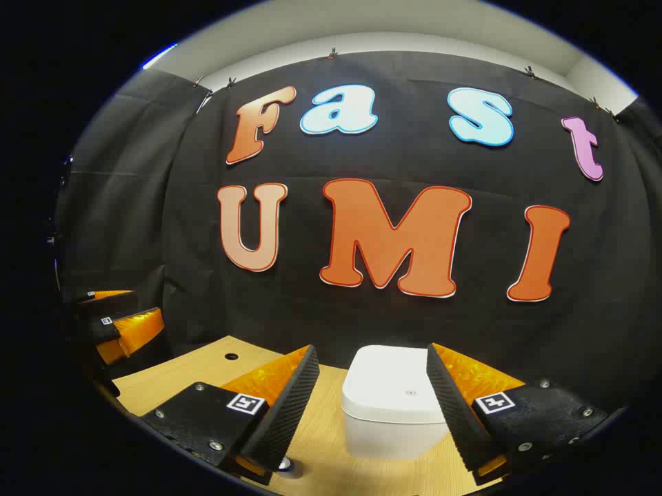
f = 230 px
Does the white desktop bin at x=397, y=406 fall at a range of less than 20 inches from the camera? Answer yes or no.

Yes.

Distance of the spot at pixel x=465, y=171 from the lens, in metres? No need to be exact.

Around 0.43 metres.

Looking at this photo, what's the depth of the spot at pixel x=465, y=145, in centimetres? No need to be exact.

Around 42 centimetres.

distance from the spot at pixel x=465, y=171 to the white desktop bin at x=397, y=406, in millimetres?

Around 556 millimetres.

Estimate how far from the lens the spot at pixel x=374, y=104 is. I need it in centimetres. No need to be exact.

Around 49 centimetres.

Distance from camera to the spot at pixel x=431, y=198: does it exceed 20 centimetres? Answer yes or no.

Yes.

